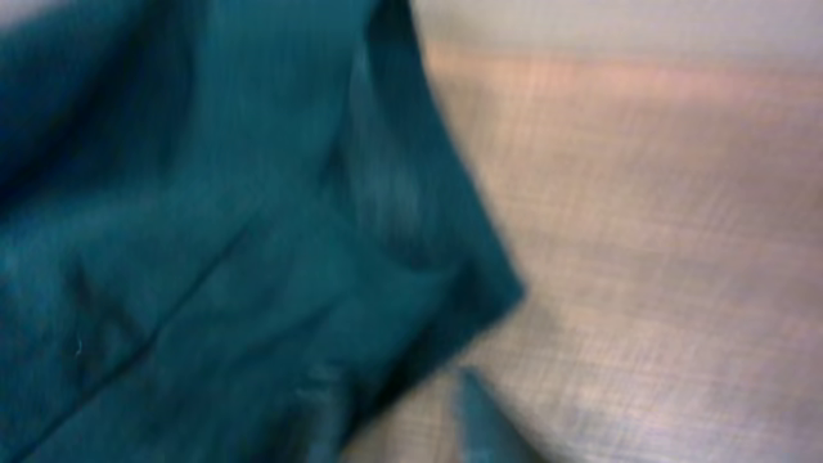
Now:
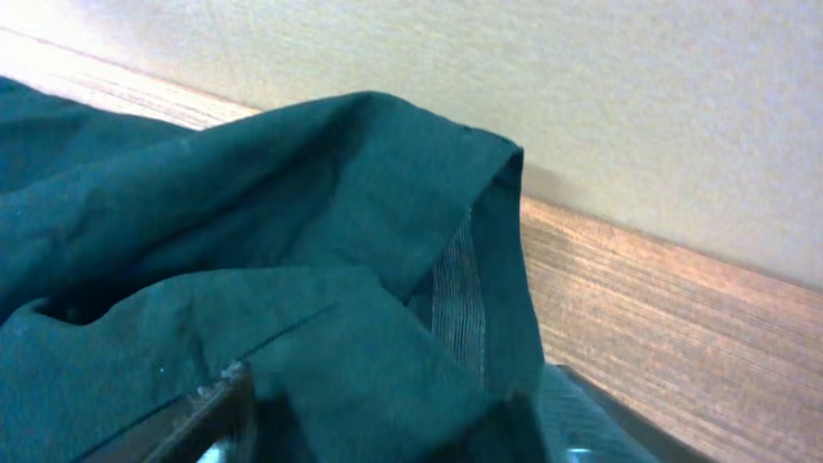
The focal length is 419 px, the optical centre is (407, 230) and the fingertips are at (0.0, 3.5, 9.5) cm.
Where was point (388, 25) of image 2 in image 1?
out of view
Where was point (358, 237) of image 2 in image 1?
[242, 124]
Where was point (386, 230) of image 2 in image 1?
[271, 111]
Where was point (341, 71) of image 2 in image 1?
out of view
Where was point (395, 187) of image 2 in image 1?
[262, 57]
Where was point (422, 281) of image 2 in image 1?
[332, 151]
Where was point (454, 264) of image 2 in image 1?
[360, 127]
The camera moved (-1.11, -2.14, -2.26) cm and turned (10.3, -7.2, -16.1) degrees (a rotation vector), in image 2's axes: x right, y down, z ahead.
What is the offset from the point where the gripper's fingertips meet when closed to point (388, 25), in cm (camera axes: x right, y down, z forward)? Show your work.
Same point in image 1: out of view, so can't triangulate
Depth by eye ≈ 19.8 cm
Right of the camera = (x - centre x) * depth / focal length = (388 - 407) * 19.8 / 419 = -0.9 cm
Down from the camera = (y - centre y) * depth / focal length = (25 - 230) * 19.8 / 419 = -9.7 cm
From the fingertips = (right, down, depth) - fingertips = (-0.9, -9.7, 19.8) - (0.0, 3.5, 9.5) = (-0.9, -13.2, 10.3) cm
Between the fingers? no
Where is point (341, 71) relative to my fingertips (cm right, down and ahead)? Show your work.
Same point in image 1: out of view, so can't triangulate
Depth by eye ≈ 23.2 cm
Right of the camera = (x - centre x) * depth / focal length = (341 - 407) * 23.2 / 419 = -3.7 cm
Down from the camera = (y - centre y) * depth / focal length = (71 - 230) * 23.2 / 419 = -8.8 cm
From the fingertips = (right, down, depth) - fingertips = (-3.7, -8.8, 23.2) - (0.0, 3.5, 9.5) = (-3.7, -12.3, 13.7) cm
Between the fingers? no
